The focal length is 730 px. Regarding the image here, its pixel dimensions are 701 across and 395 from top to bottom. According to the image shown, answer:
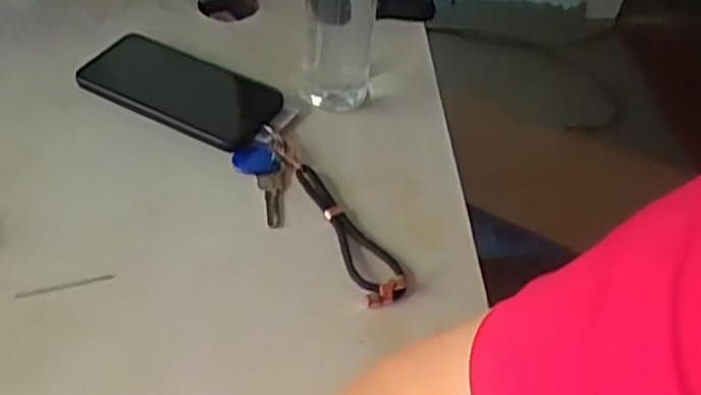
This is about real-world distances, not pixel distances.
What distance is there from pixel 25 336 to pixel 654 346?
35.7cm

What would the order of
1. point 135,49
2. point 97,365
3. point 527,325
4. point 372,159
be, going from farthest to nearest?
point 372,159 > point 135,49 > point 97,365 > point 527,325

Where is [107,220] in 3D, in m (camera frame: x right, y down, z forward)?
(-0.173, 0.016, 0.518)

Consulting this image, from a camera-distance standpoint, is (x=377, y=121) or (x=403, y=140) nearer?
(x=377, y=121)

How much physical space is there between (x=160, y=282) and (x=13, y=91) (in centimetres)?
24.8

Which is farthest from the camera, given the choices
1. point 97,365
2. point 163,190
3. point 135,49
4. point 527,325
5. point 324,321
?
point 135,49

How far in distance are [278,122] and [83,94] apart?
16.6cm

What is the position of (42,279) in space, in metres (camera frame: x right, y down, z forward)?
(-0.203, 0.054, 0.480)

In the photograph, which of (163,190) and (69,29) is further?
(69,29)

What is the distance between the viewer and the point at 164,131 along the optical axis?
1.914ft

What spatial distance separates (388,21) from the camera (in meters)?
0.700

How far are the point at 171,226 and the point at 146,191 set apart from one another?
0.053 metres

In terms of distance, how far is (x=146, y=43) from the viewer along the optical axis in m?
0.644

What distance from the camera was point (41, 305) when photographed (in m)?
0.462

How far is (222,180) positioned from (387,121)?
0.194 meters

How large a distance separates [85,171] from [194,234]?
11.6 centimetres

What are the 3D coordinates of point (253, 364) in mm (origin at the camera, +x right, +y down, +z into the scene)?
(-61, 105, 456)

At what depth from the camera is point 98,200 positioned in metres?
0.542

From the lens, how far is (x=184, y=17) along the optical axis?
2.240ft

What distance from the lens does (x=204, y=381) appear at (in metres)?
0.442

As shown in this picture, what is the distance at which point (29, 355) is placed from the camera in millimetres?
434

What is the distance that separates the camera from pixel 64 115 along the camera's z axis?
598mm

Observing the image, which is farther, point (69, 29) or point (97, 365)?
point (69, 29)
